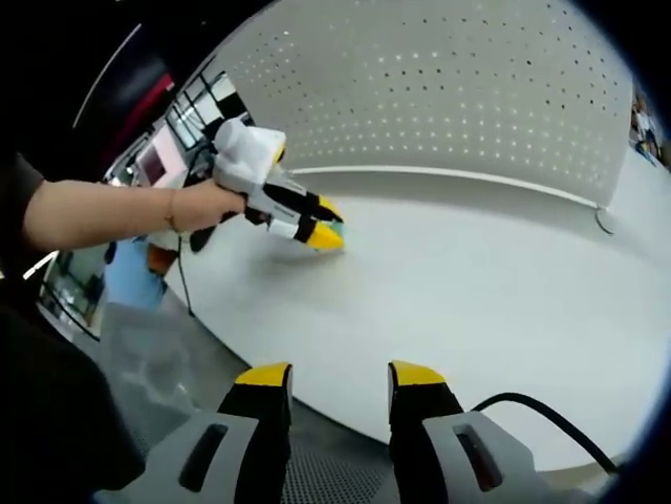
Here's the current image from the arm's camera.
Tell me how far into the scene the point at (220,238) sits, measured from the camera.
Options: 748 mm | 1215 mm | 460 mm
460 mm
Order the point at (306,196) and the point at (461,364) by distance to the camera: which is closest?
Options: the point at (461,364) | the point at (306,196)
the point at (461,364)
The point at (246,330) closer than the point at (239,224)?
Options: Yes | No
Yes
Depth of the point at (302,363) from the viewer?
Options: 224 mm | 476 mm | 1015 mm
224 mm
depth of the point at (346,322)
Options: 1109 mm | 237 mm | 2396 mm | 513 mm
237 mm
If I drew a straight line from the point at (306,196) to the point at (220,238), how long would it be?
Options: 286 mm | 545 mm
286 mm
